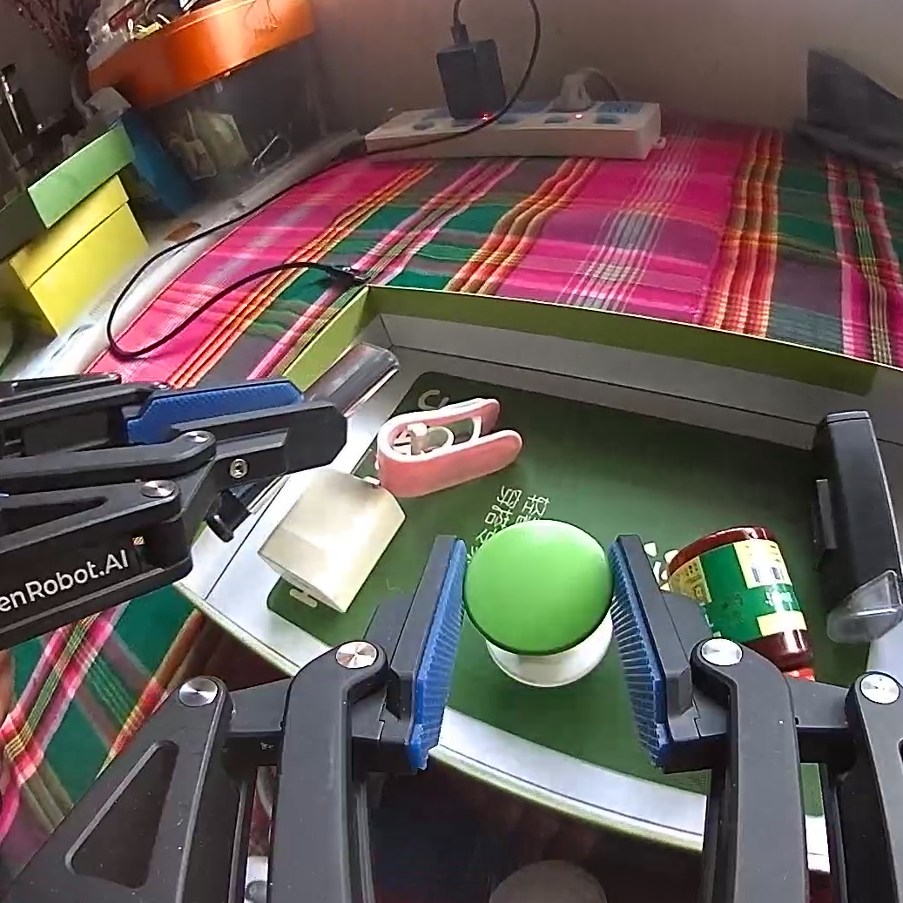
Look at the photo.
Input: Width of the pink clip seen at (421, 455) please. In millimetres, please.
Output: A grasp on the pink clip seen at (421, 455) requires a jaw opening of about 25 millimetres.
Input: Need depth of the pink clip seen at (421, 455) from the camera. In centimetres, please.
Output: The estimated depth of the pink clip seen at (421, 455) from the camera is 16.2 centimetres.
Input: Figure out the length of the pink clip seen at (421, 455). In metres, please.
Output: The maximum extent of the pink clip seen at (421, 455) is roughly 0.046 metres.
